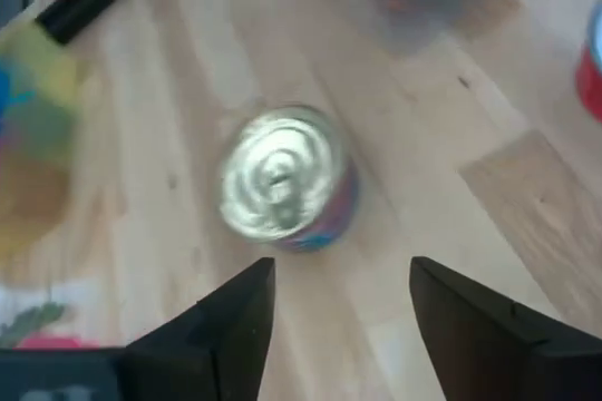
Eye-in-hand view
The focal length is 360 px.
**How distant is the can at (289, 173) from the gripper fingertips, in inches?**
4.1 inches

